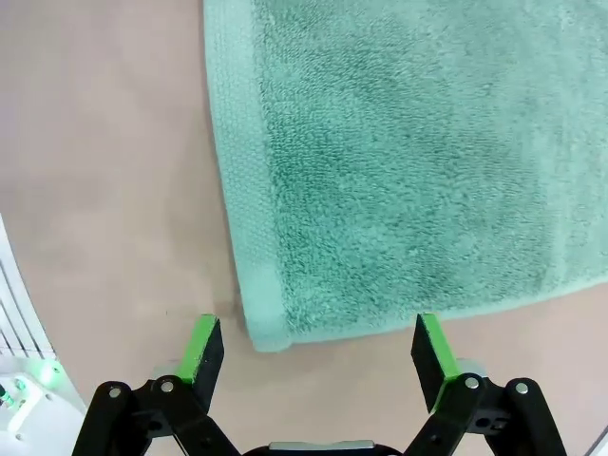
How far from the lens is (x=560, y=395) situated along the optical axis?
22.2cm

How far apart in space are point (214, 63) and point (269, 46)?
0.022 metres

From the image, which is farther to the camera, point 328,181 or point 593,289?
point 593,289

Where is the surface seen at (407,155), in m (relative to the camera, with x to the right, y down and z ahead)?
(0.042, -0.032, 0.136)

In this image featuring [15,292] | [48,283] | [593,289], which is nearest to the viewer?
[48,283]

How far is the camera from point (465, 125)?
0.438 feet

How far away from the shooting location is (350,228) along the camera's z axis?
5.70 inches

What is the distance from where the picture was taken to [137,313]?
0.491 ft

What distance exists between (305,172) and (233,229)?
3.8 centimetres

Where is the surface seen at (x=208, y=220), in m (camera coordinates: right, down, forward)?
(-0.040, -0.005, 0.138)

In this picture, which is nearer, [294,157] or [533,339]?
[294,157]

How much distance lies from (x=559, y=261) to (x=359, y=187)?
13.6cm

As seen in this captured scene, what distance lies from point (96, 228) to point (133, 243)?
19mm

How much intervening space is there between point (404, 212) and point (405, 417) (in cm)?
14.1

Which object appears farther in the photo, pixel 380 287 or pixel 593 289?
pixel 593 289

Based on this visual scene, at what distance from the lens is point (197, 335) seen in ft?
0.373

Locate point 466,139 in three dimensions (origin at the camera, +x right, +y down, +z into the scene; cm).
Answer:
(7.1, -4.1, 13.6)

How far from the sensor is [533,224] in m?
0.154

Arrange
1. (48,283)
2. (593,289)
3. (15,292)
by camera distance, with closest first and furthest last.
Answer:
1. (48,283)
2. (593,289)
3. (15,292)

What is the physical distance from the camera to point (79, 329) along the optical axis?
15.0cm

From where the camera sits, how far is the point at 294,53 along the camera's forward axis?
4.65 inches

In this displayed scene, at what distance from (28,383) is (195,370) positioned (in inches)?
16.00

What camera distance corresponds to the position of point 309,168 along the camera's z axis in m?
0.134
